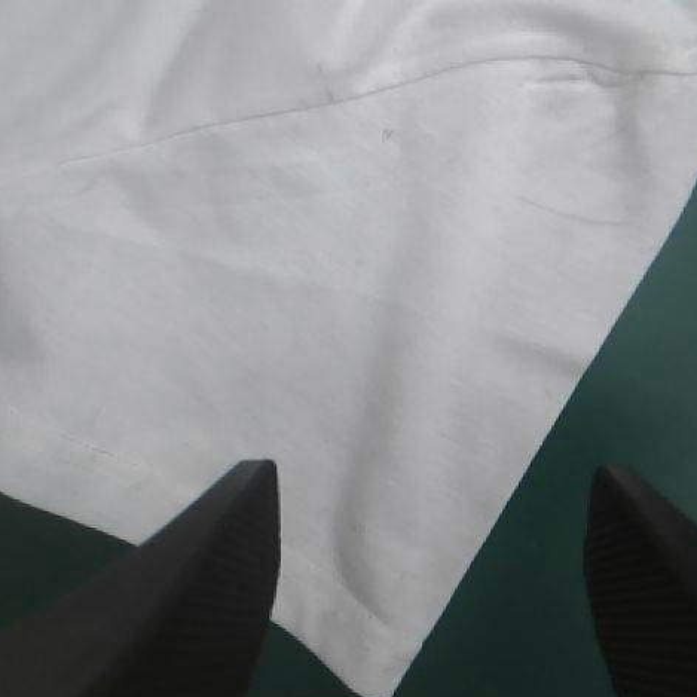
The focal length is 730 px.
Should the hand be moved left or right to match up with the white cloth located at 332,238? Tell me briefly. Left for the white cloth located at 332,238.
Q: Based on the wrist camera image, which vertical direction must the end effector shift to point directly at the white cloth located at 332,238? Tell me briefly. The gripper should go up.
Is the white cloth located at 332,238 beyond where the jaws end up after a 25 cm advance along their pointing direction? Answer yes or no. no
